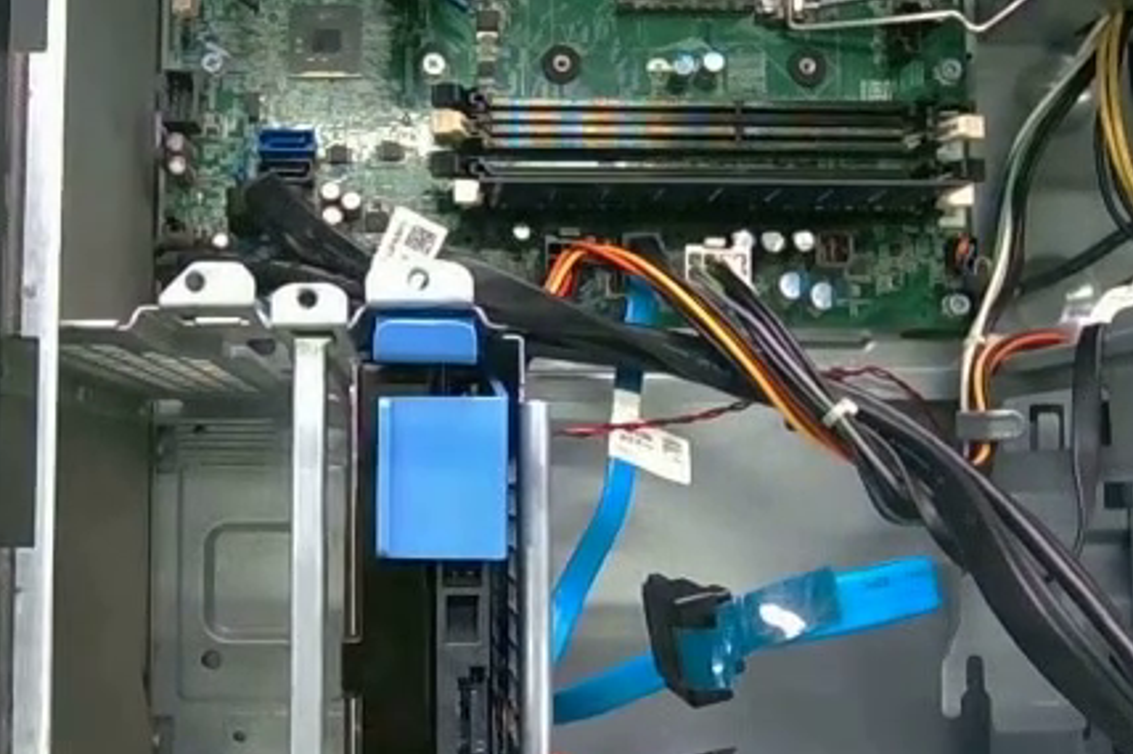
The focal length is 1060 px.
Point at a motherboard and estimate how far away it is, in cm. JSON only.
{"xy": [514, 6], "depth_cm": 31.8}
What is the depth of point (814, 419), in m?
0.256
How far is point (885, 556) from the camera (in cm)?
32.8
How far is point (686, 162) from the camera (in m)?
0.311
